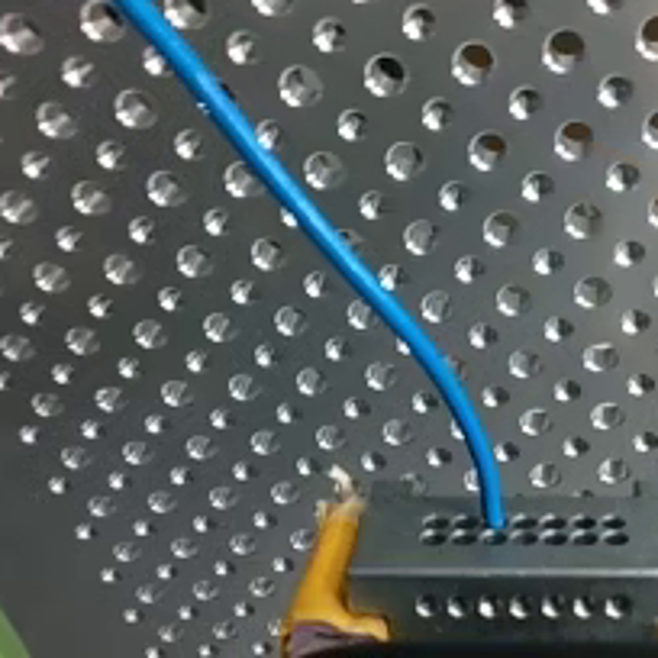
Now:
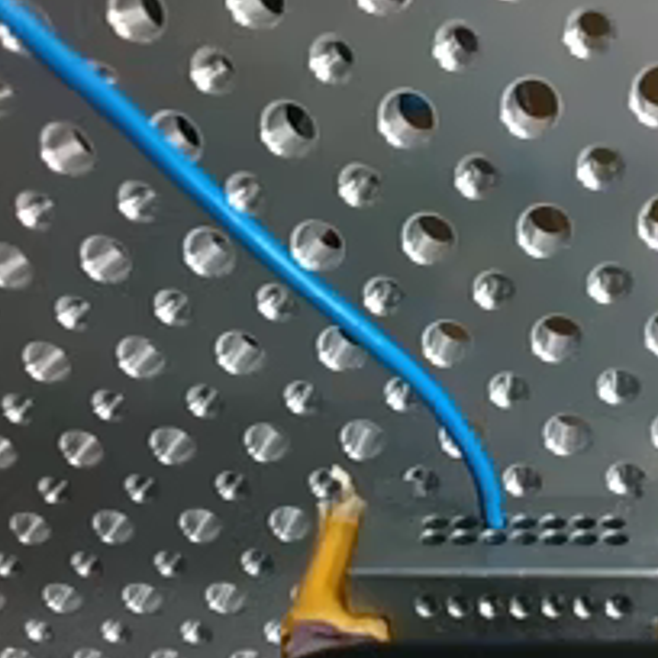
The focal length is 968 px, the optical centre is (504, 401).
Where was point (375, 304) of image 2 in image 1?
[410, 33]
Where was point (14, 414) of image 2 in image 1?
[104, 163]
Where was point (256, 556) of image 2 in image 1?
[315, 282]
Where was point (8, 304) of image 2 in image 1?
[98, 58]
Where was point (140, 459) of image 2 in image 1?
[215, 196]
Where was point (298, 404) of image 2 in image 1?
[347, 133]
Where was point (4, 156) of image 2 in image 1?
out of view
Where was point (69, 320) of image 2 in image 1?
[151, 69]
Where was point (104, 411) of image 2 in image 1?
[183, 153]
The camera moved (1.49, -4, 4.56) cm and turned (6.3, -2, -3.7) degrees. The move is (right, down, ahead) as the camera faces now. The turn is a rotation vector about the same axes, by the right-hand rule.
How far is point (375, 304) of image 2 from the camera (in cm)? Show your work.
In image 1: (410, 33)
Lens distortion: small
Without the rotation = (410, 33) rotated by (-6.3, 2, 3.7) degrees = (466, 147)
Disparity in y = 147 − 304 = -157 px
Pixels from centre = 147 − 401 = -254 px
Depth = (focal length × move down − pixels from centre × move ahead) / disparity = (968 × (-4) − (-254) × 4.56) / (-157) = (-3872 − (-1158.24)) / (-157) = -2713.76 / (-157) = 17.3 cm
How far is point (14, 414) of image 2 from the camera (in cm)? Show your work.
In image 1: (104, 163)
Lens distortion: small
Without the rotation = (104, 163) rotated by (-6.3, 2, 3.7) degrees = (163, 252)
Disparity in y = 252 − 414 = -162 px
Pixels from centre = 252 − 401 = -149 px
Depth = (focal length × move down − pixels from centre × move ahead) / disparity = (968 × (-4) − (-149) × 4.56) / (-162) = (-3872 − (-679.44)) / (-162) = -3192.56 / (-162) = 19.7 cm
